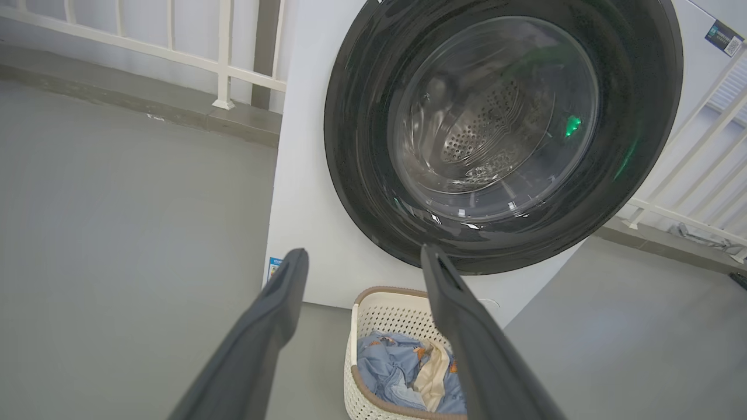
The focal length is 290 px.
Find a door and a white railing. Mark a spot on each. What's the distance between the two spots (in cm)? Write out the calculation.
Door: pixel (502, 135), depth ≈ 45.8 cm
White railing: pixel (222, 64), depth ≈ 105.8 cm
Offset across the image ≈ 86.9 cm
Depth offset = 105.8 - 45.8 = 60.0 cm
Straight-line distance = √(offset across the image² + depth offset²) = √(86.9² + 60.0²) = 105.6 cm
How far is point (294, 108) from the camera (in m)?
0.38
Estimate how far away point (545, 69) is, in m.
0.39
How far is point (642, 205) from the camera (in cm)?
144.4
